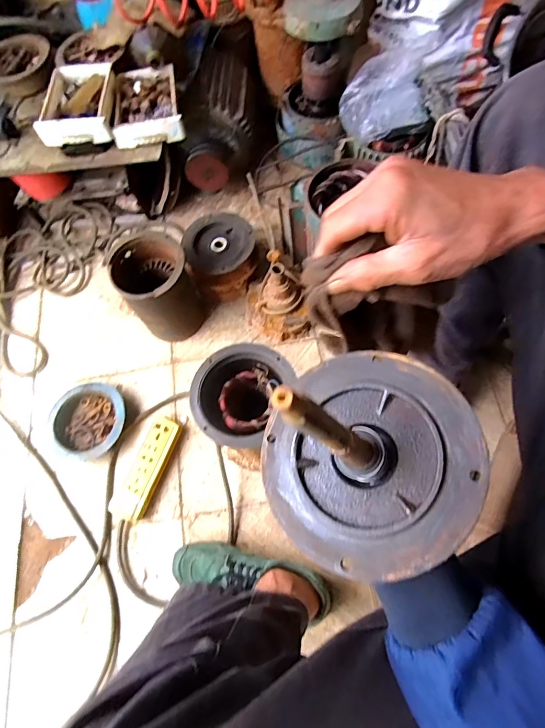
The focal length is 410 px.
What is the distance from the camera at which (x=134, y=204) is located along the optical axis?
997mm

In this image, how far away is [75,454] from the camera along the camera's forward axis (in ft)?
2.49

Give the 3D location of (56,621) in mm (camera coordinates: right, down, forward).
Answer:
(-364, 434, 686)

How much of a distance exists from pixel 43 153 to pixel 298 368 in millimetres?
658

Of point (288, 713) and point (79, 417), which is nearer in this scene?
point (288, 713)

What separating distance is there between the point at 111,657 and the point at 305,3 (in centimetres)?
118.0

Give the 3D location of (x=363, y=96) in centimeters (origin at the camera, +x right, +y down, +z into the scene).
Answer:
(18.0, -52.5, 80.1)

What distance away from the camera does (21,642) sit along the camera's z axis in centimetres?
68.0

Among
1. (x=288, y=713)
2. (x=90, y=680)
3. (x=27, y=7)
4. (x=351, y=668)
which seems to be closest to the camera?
(x=288, y=713)

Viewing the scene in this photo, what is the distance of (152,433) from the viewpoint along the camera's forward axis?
0.77 meters

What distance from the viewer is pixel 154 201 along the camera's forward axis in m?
0.99

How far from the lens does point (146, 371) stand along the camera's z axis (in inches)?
33.41

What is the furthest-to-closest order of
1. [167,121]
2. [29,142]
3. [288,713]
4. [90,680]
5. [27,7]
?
[27,7], [29,142], [167,121], [90,680], [288,713]

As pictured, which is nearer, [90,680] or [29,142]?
[90,680]

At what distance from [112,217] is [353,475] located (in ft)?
3.17

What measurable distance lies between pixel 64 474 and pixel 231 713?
65.0 cm

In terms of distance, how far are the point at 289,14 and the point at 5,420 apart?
37.93 inches

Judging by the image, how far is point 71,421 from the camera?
0.82 meters

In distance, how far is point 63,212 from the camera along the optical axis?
1014 mm

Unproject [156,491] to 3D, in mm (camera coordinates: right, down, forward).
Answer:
(-215, 237, 757)

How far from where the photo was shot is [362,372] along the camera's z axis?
0.949 ft

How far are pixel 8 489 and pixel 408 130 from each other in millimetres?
1042

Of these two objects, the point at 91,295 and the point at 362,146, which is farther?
the point at 91,295
